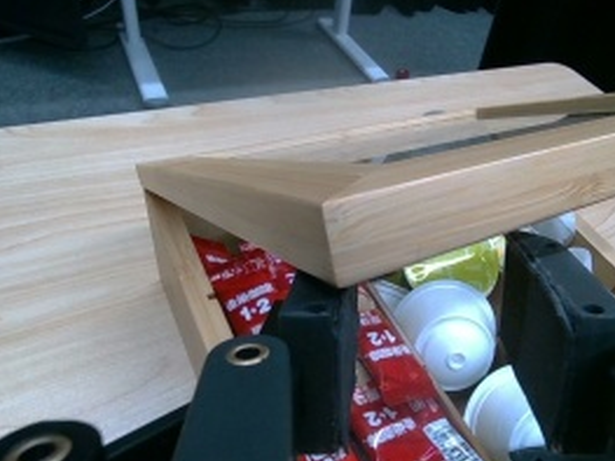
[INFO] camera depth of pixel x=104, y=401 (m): 0.268
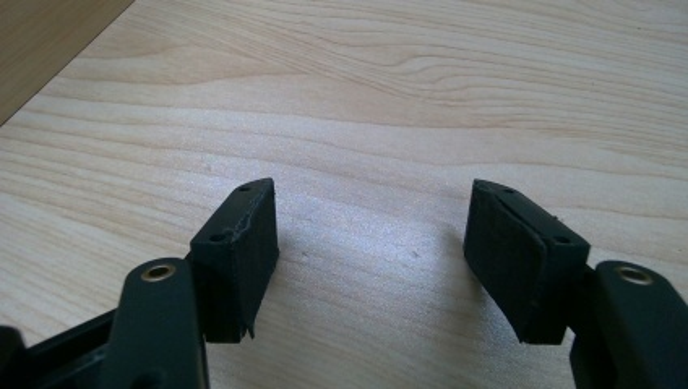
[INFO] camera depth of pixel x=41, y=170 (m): 0.120
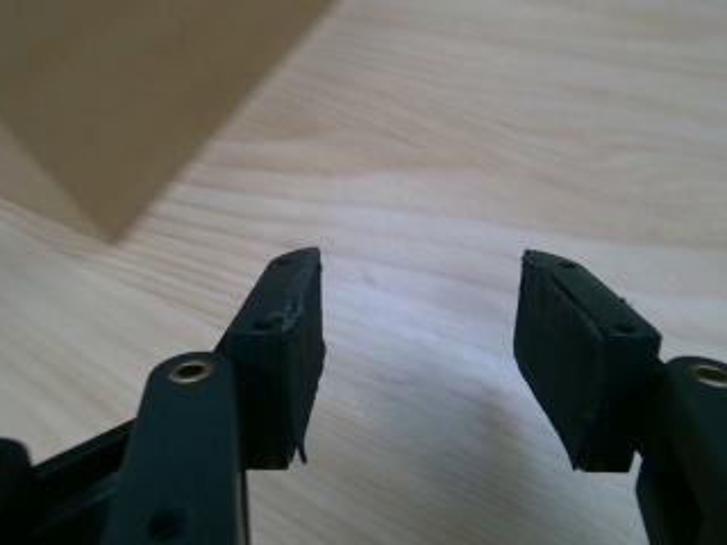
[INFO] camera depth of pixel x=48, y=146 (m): 0.132
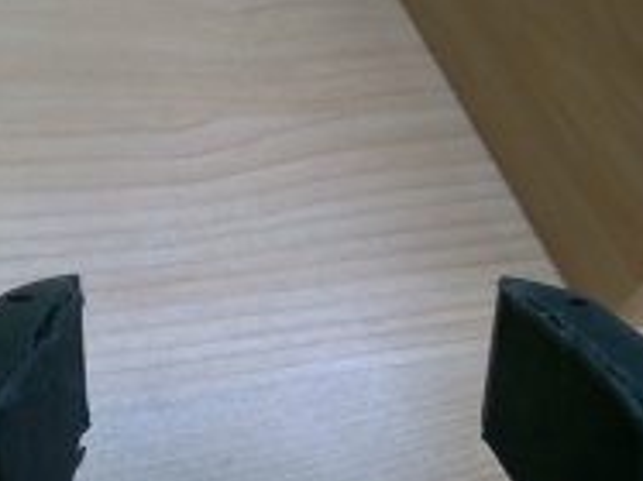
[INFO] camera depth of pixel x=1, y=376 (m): 0.070
